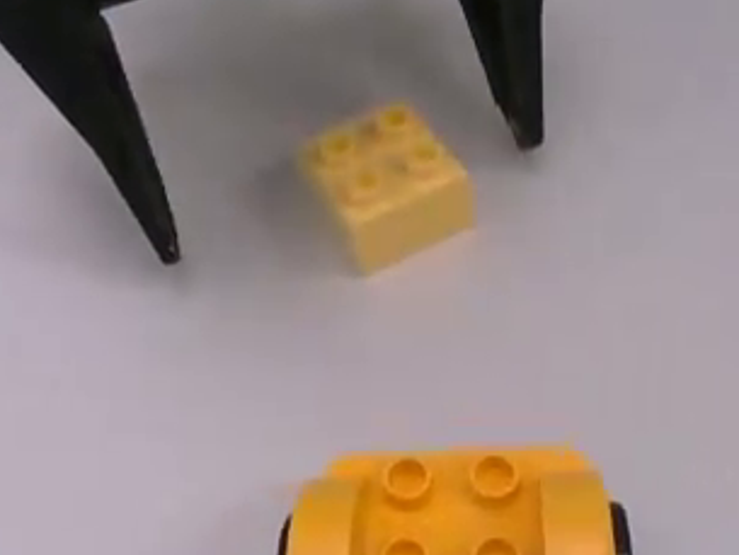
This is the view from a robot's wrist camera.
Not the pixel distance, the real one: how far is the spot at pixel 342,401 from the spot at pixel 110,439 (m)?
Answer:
0.056
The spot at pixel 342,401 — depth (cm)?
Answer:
21.8
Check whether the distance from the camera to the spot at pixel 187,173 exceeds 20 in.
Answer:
No.
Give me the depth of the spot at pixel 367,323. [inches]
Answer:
9.1
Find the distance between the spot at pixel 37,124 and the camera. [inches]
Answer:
11.9
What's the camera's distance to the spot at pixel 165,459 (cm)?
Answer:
21.6
